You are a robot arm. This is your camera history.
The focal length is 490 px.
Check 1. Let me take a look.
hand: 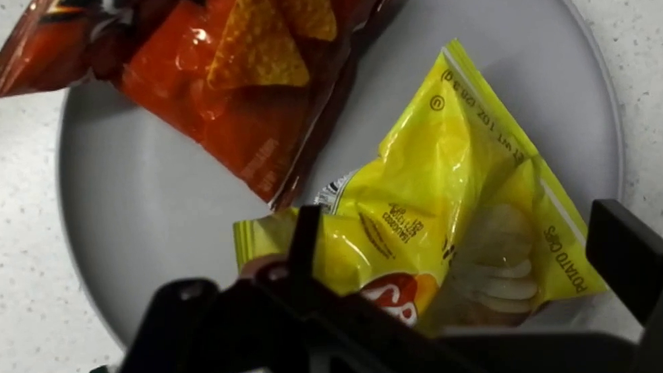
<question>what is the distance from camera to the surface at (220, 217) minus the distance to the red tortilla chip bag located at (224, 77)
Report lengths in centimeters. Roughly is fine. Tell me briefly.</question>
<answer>About 5 centimeters further away.</answer>
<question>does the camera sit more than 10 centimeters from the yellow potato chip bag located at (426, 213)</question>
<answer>Yes.</answer>
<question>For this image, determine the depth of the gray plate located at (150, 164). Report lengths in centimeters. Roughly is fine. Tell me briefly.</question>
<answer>25 centimeters from the camera.</answer>
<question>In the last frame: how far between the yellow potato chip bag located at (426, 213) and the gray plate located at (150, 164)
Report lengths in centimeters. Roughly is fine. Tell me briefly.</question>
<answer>Estimated: 14 centimeters.</answer>
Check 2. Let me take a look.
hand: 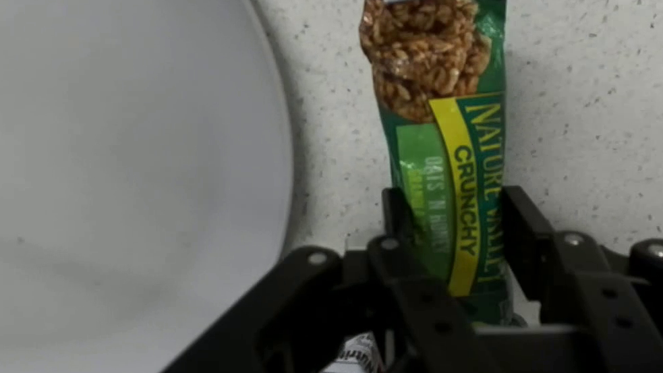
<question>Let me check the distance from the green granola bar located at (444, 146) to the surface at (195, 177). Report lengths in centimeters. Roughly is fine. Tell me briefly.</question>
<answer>Approximately 12 centimeters.</answer>
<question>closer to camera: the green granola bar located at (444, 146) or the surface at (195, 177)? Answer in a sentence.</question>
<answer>It looks like the green granola bar located at (444, 146) is nearer.</answer>
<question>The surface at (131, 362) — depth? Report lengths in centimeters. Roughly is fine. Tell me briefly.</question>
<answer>Roughly 24 centimeters from the viewpoint.</answer>
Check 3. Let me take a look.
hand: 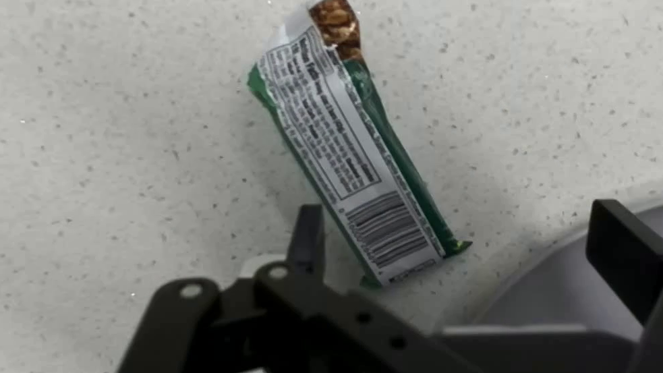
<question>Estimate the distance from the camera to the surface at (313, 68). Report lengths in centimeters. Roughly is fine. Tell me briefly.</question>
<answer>Looks like 19 centimeters.</answer>
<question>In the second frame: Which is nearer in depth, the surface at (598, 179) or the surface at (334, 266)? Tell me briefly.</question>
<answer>Going with the surface at (334, 266).</answer>
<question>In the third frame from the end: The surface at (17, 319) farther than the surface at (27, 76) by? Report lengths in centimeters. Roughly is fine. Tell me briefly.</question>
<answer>6 centimeters, approximately.</answer>
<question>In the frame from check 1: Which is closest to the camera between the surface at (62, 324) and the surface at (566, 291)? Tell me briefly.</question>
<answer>Going with the surface at (566, 291).</answer>
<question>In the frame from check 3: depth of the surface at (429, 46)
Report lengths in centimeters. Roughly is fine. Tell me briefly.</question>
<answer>Maybe 20 centimeters.</answer>
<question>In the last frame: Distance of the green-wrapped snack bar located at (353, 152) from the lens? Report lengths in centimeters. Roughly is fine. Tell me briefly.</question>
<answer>I'd say 20 centimeters.</answer>
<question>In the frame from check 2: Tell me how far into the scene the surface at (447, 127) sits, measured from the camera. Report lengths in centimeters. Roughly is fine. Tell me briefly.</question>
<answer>Looks like 15 centimeters.</answer>
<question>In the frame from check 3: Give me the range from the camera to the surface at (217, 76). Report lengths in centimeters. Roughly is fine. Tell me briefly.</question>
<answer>21 centimeters.</answer>
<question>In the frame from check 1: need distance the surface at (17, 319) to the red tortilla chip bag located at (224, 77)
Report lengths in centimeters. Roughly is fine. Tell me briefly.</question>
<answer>Best guess: 17 centimeters.</answer>
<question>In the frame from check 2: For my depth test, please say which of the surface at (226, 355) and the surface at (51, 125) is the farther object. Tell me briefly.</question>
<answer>The surface at (51, 125) is further away.</answer>
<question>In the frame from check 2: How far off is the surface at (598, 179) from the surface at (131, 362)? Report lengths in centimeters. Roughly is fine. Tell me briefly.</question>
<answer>Around 23 centimeters.</answer>
